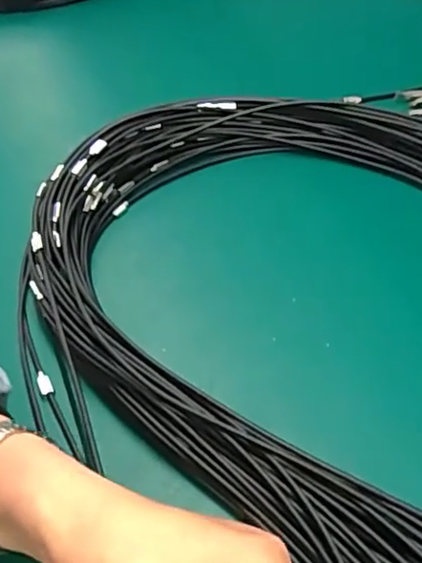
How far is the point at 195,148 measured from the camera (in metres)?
0.528

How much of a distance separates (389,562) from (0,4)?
73.4 centimetres

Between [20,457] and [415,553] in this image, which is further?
[415,553]

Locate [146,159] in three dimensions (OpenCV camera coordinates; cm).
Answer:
(-5.5, -10.4, 51.1)

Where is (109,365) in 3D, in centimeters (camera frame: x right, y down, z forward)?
(-6.2, 5.1, 37.0)

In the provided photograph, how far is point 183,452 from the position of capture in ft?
1.136

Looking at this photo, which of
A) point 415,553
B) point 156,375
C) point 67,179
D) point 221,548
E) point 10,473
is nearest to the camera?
point 221,548

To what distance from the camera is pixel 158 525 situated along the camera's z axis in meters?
0.233

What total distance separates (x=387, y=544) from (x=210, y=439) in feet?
0.332

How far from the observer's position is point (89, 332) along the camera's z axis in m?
0.385

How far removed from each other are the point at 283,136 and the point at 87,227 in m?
0.193

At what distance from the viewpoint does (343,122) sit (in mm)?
520

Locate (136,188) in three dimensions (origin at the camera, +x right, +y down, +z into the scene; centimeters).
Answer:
(-6.3, -7.8, 50.3)

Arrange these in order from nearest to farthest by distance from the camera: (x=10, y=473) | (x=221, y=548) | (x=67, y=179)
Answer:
(x=221, y=548)
(x=10, y=473)
(x=67, y=179)

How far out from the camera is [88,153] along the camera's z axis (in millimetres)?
482

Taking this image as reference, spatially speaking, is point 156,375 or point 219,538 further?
point 156,375

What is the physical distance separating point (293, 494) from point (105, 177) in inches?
11.11

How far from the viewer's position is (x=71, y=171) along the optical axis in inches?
18.71

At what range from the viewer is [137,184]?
505 millimetres

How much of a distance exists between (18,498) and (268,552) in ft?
0.332

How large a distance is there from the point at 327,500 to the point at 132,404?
11.9cm

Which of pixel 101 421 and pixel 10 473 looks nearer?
pixel 10 473

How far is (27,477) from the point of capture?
254 mm
